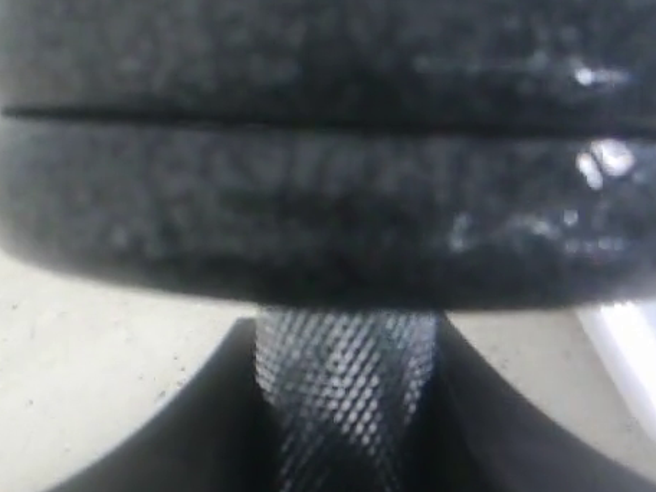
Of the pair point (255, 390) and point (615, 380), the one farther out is point (615, 380).
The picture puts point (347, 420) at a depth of 9.1cm.
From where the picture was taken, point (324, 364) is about 9.0cm away.
